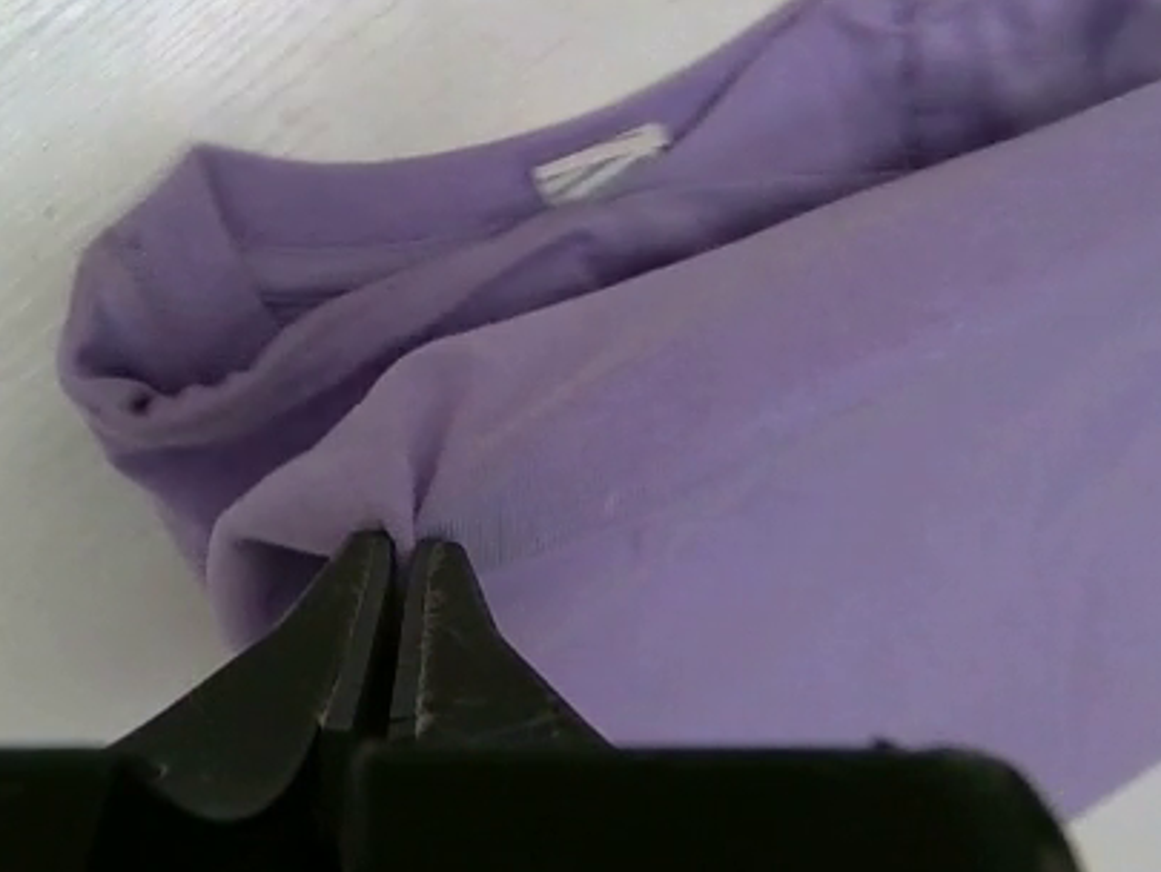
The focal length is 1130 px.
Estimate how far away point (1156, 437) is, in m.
0.274
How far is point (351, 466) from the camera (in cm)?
15.9
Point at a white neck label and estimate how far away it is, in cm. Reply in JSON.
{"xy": [597, 167], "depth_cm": 22.0}
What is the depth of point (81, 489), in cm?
21.4
